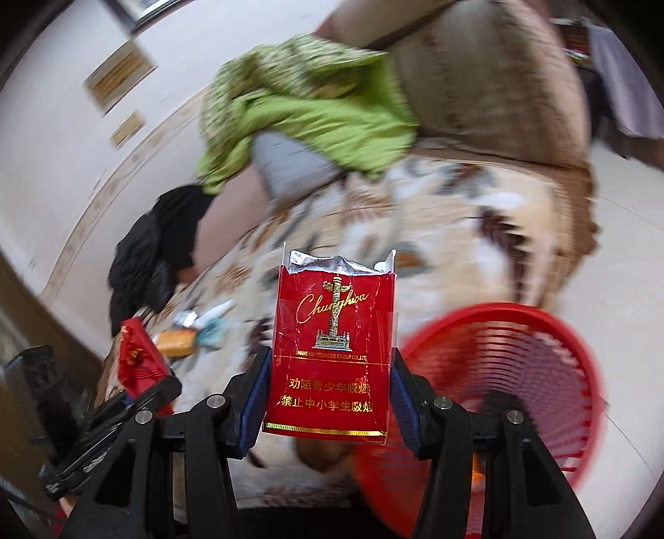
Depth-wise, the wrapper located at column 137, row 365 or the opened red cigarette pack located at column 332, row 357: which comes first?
the opened red cigarette pack
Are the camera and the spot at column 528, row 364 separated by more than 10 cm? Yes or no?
yes
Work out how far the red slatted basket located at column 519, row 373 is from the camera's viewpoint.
approx. 18.7 cm
